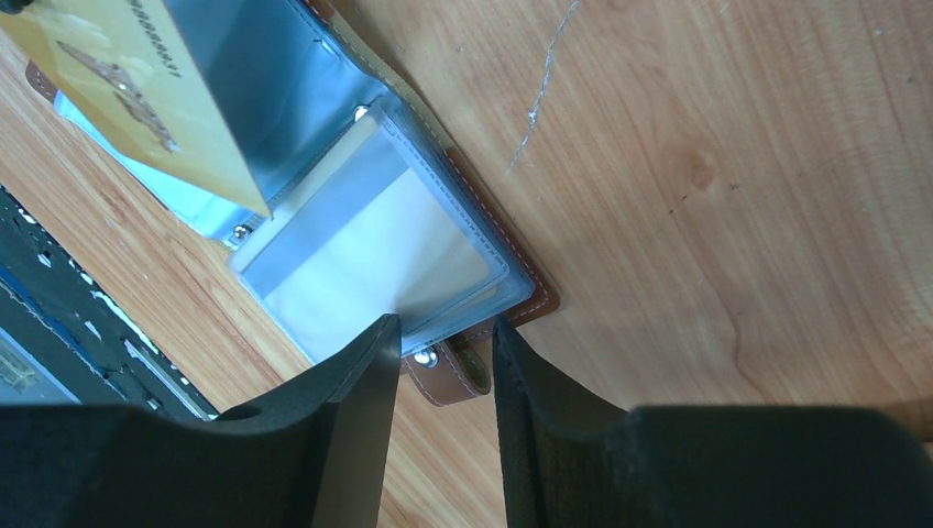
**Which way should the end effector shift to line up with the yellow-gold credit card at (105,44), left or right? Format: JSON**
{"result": "left"}

